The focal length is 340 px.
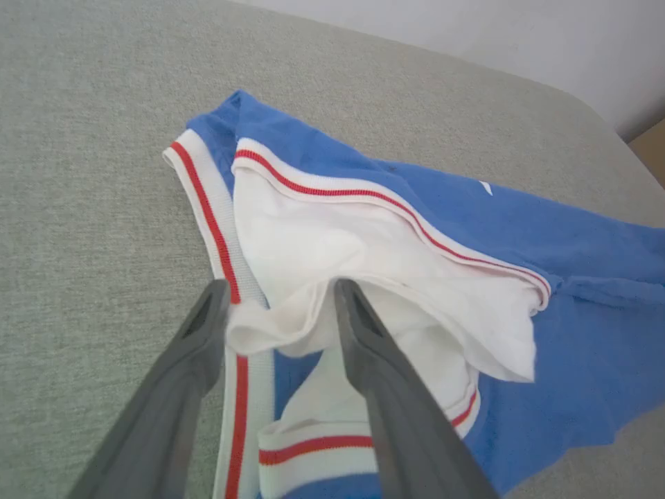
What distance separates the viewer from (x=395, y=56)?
324mm

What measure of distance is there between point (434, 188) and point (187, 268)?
150mm

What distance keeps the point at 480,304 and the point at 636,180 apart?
0.368 metres

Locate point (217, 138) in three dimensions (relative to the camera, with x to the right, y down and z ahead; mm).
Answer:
(-56, -54, 159)

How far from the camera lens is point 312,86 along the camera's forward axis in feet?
0.792

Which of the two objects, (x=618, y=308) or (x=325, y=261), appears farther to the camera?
(x=618, y=308)

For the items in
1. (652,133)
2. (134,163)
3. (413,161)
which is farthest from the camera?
(652,133)

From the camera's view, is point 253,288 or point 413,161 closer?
point 253,288

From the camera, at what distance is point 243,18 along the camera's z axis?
0.859 feet

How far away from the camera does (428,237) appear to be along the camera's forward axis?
175 millimetres

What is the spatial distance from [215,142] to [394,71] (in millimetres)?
211

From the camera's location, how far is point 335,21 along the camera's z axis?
18.68 inches

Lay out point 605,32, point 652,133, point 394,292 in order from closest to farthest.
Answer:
point 394,292, point 605,32, point 652,133

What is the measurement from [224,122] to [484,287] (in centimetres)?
14.1

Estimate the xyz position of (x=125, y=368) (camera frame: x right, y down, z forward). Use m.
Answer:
(-0.074, 0.043, 0.115)

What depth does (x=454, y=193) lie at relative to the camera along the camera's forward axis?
22.0 centimetres

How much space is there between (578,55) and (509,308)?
2.528ft

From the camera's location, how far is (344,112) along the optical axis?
0.237 m

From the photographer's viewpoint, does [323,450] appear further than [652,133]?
No

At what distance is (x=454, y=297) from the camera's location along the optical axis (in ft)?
0.454

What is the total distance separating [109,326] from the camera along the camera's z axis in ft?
0.386

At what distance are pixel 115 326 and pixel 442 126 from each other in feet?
0.864

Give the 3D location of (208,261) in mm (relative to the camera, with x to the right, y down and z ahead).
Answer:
(-54, 5, 145)
